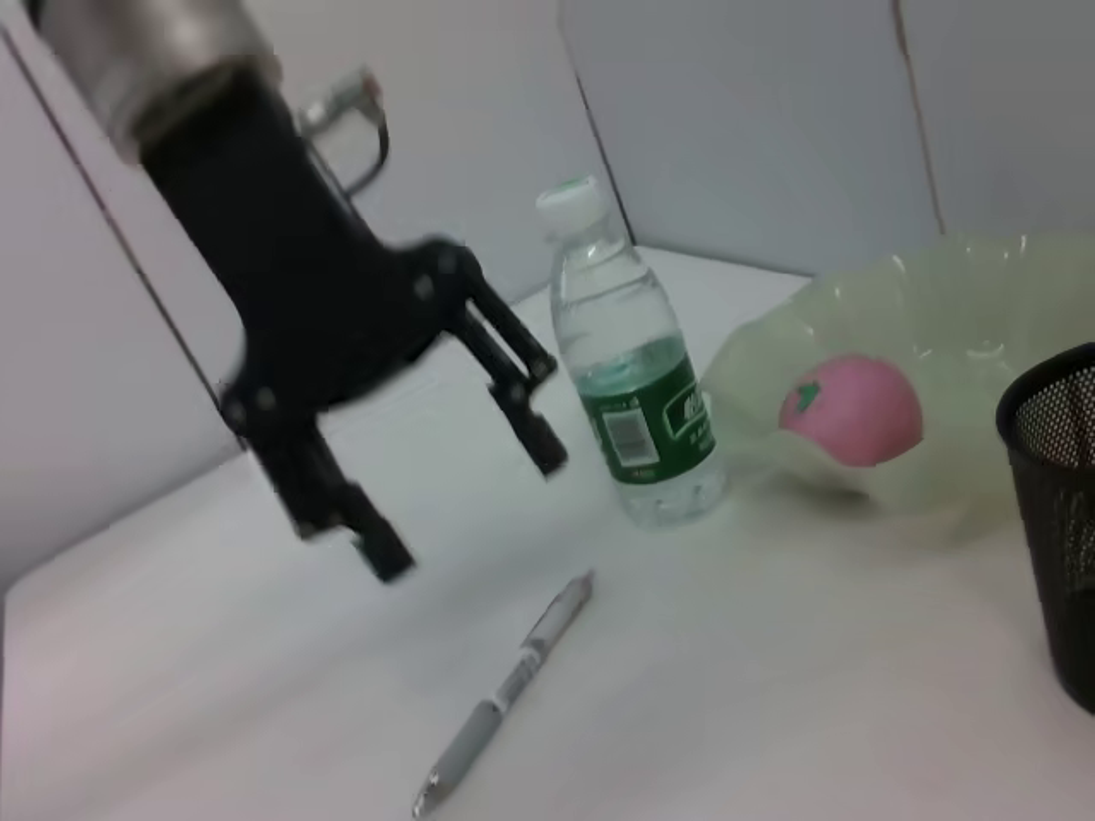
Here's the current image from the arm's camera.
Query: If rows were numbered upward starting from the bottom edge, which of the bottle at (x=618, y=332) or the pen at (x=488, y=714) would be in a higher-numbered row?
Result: the bottle
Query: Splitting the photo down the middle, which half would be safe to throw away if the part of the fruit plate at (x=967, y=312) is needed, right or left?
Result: left
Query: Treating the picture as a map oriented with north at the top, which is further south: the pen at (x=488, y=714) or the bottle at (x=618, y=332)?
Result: the pen
